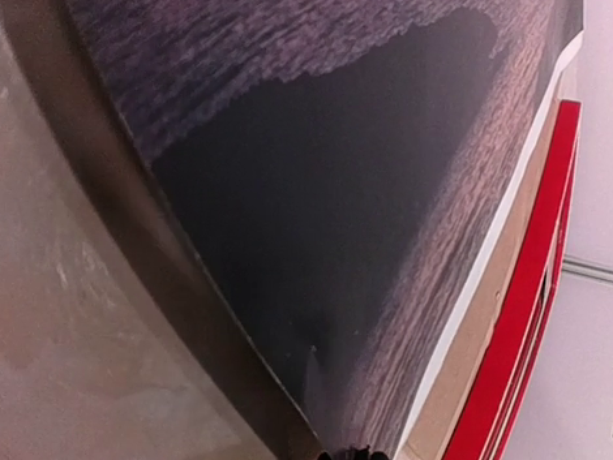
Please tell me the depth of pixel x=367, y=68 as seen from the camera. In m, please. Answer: 0.079 m.
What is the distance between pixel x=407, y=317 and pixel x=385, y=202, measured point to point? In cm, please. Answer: 3.9 cm.
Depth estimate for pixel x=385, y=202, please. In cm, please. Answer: 9.5 cm.
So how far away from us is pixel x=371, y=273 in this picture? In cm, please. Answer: 9.6 cm.
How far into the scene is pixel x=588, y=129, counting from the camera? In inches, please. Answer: 23.5 in.
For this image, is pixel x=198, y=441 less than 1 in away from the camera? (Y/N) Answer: N.
